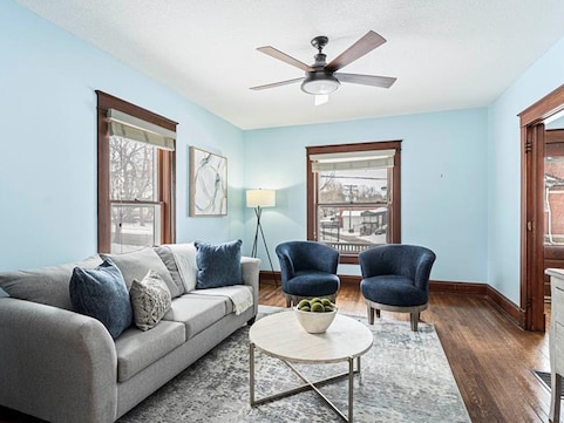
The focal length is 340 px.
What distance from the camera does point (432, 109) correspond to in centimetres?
491

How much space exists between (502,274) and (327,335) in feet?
10.5

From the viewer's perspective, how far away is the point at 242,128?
19.2 ft

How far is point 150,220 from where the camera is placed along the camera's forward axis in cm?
383

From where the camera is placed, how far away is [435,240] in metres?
5.00

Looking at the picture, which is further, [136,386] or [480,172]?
[480,172]

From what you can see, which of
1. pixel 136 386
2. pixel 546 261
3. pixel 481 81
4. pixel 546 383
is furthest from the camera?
pixel 546 261

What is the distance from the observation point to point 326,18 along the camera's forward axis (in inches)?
99.8

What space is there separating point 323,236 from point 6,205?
4.24 metres

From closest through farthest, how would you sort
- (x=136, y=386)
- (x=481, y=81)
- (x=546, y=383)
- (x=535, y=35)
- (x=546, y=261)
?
(x=136, y=386) < (x=546, y=383) < (x=535, y=35) < (x=481, y=81) < (x=546, y=261)

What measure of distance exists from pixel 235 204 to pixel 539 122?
13.5ft

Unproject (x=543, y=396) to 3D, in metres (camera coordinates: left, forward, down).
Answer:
(-1.72, 2.19, 1.22)

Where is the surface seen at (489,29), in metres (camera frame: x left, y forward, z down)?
(-1.63, 2.74, -1.43)

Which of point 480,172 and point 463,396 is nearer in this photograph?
point 463,396

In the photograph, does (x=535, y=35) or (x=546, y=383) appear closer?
(x=546, y=383)

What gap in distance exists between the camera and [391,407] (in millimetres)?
2060

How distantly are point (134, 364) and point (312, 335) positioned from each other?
1.08m

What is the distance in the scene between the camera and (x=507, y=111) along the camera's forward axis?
163 inches

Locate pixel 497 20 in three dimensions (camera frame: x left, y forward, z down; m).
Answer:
(-1.61, 2.60, -1.42)

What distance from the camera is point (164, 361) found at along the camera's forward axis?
2.14 metres

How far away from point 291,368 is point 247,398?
455 mm

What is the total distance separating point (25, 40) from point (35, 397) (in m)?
2.35

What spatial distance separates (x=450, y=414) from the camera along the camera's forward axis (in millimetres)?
1986
